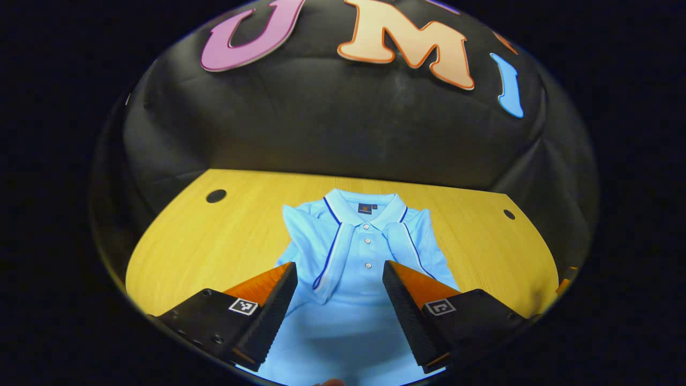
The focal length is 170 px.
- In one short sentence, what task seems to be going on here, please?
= A garment seems to be in the process of being folded on a table.
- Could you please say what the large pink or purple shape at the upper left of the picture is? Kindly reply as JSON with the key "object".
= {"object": "letter U"}
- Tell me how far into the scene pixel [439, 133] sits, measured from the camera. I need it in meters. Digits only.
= 0.329
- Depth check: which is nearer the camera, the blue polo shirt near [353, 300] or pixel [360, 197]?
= blue polo shirt near [353, 300]
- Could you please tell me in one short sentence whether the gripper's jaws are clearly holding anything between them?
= No, the jaws are open and do not appear to be gripping anything.
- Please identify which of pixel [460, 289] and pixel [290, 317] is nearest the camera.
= pixel [290, 317]
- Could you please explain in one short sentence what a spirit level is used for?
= A spirit level is used to check whether a surface is perfectly horizontal or vertical.
